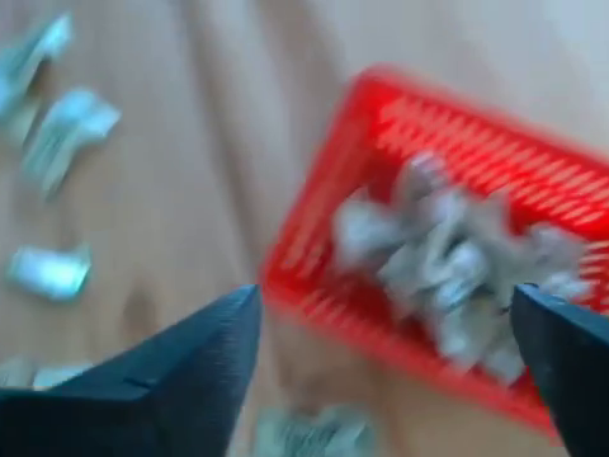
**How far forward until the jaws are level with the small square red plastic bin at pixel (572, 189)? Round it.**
Approximately 9 centimetres.

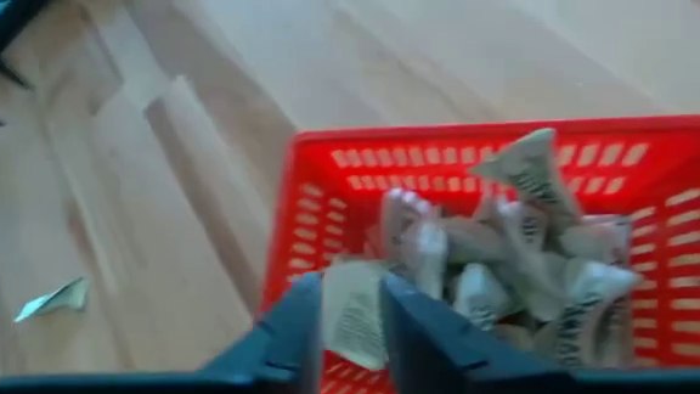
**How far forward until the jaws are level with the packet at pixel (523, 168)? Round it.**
Approximately 5 centimetres.

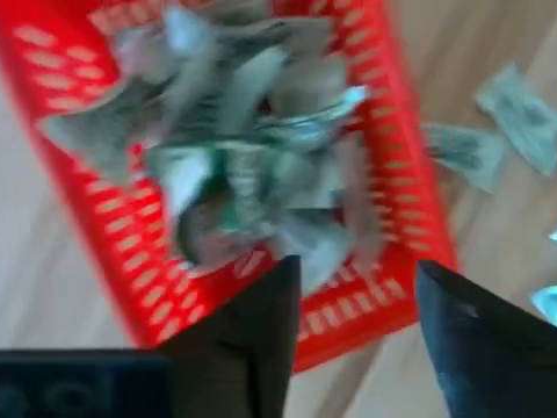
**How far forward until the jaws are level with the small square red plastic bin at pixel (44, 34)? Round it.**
Approximately 3 centimetres.

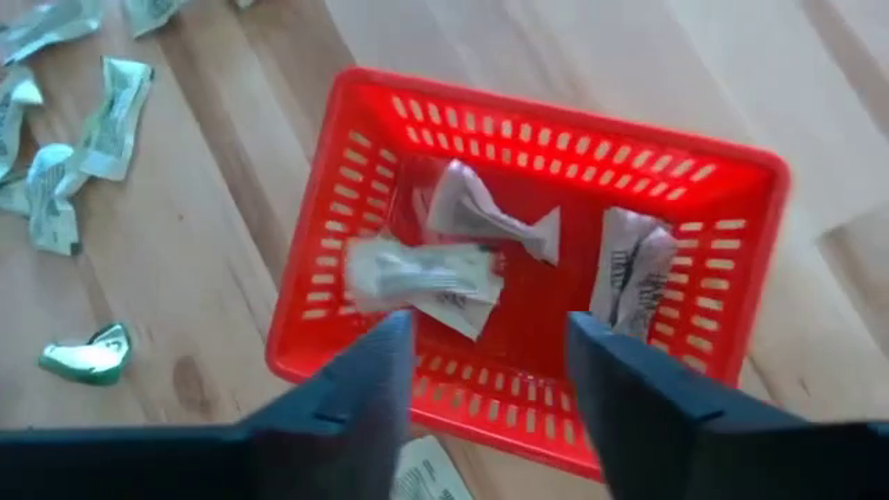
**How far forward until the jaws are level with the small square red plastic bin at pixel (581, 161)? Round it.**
Approximately 8 centimetres.

